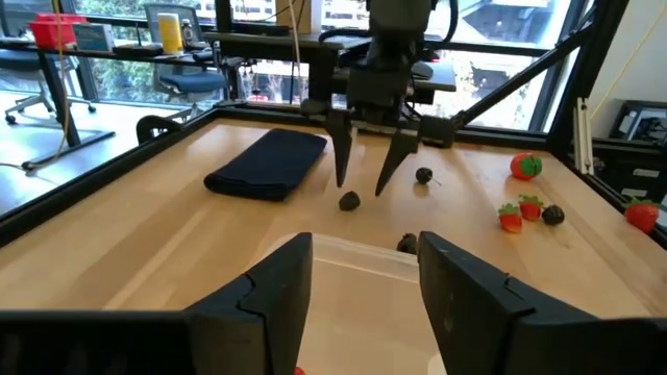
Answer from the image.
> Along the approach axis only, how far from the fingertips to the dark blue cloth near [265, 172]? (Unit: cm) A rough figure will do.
38 cm
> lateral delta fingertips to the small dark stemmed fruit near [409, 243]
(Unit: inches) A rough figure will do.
3 in to the right
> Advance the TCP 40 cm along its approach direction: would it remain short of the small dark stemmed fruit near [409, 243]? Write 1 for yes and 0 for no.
0
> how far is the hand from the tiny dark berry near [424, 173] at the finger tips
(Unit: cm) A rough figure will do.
45 cm
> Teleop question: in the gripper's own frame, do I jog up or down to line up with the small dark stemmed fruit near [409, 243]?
down
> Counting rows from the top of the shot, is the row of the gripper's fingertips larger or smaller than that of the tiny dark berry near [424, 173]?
larger
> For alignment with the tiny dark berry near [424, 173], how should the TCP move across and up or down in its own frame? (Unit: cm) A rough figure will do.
13 cm to the right and 10 cm down
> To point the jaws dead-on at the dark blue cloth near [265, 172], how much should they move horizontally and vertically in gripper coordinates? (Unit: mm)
116 mm to the left and 87 mm down
